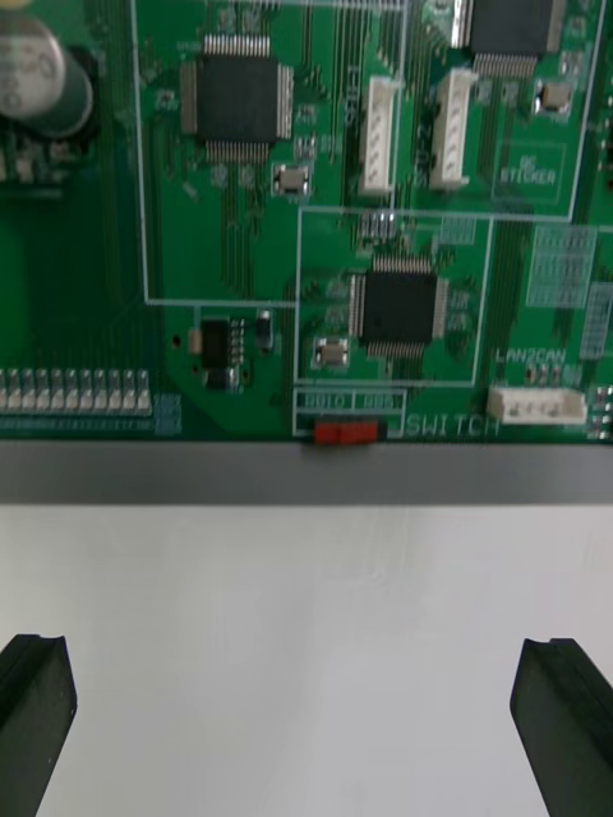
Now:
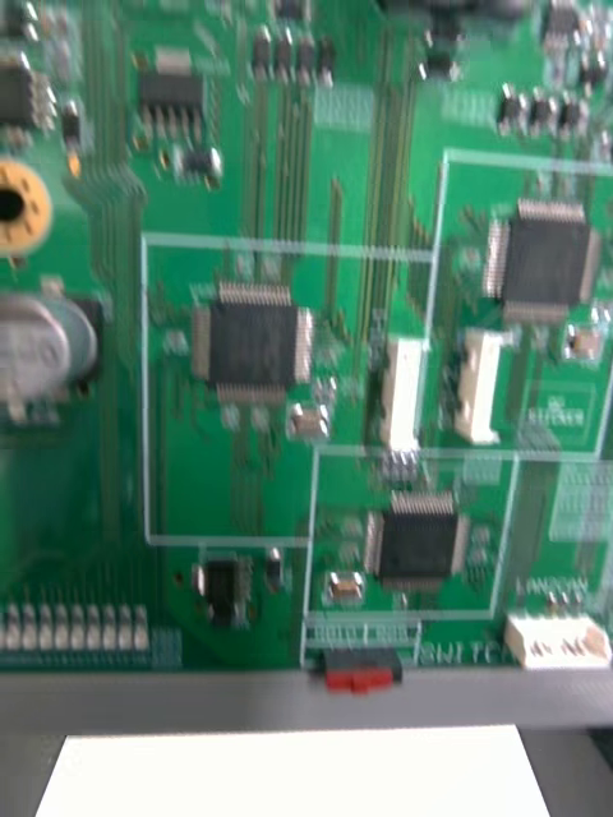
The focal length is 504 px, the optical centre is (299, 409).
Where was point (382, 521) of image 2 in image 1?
[364, 282]
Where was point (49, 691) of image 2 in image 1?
[63, 458]
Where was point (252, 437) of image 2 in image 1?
[239, 196]
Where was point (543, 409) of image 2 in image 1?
[515, 168]
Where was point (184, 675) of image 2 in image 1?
[185, 444]
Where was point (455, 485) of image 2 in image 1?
[432, 247]
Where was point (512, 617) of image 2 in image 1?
[493, 385]
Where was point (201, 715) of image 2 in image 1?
[202, 485]
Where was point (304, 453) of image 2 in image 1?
[288, 213]
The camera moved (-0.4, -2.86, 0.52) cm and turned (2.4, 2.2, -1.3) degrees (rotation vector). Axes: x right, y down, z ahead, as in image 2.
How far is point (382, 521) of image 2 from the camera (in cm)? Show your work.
In image 1: (364, 282)
Lens distortion: small
With the camera's turn undone = (364, 282) rotated by (-2.4, -2.2, 1.3) degrees = (346, 306)
Disparity in y = 306 - 521 = -215 px
Pixels from centre = 306 - 409 = -103 px
Depth = (focal length · move down - pixels from centre · move ahead) / disparity = (504 · (-2.86) - (-103) · 0.52) / (-215) = (-1441.44 - (-53.56)) / (-215) = -1387.88 / (-215) = 6.5 cm
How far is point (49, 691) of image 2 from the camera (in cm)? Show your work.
In image 1: (63, 458)
Lens distortion: small
With the camera's turn undone = (63, 458) rotated by (-2.4, -2.2, 1.3) degrees = (36, 475)
Disparity in y = 475 - 691 = -216 px
Pixels from centre = 475 - 409 = 66 px
Depth = (focal length · move down - pixels from centre · move ahead) / disparity = (504 · (-2.86) - 66 · 0.52) / (-216) = (-1441.44 - 34.32) / (-216) = -1475.76 / (-216) = 6.8 cm
